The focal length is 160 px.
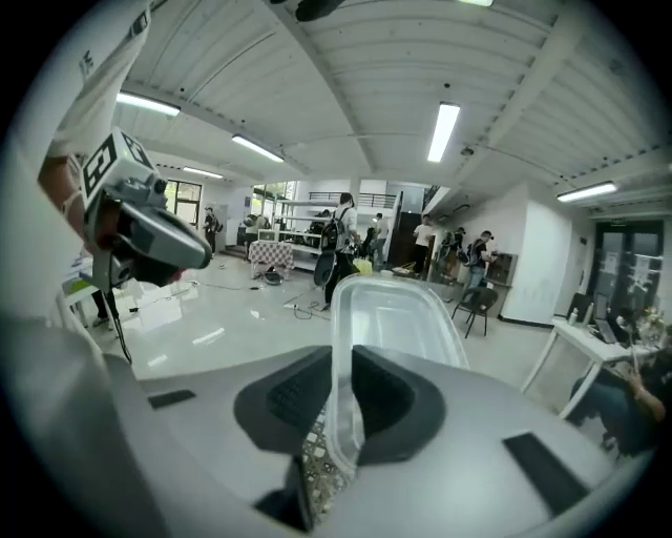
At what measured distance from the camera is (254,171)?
4291 millimetres

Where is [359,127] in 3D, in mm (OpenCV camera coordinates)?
(312, -2262, 2100)

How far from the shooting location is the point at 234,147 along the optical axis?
271.4 cm

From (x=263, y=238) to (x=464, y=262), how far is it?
4225mm

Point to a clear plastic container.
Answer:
[394,316]

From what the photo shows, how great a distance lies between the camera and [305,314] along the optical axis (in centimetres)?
209.0

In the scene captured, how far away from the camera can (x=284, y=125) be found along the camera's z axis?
2146 mm

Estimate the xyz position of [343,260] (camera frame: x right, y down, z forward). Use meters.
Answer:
(0.044, -0.077, 2.057)

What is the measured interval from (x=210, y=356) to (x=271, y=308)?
1.078 metres

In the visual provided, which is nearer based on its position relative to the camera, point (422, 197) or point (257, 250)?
point (257, 250)

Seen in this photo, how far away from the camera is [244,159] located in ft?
10.967

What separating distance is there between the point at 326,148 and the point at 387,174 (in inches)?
62.84

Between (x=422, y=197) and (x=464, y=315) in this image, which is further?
(x=422, y=197)

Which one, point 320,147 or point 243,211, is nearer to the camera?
point 320,147

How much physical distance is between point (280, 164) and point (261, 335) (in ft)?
14.009

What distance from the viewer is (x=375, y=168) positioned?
139.68 inches

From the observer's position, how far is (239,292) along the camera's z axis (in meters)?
2.375

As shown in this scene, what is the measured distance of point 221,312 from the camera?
1.723 metres
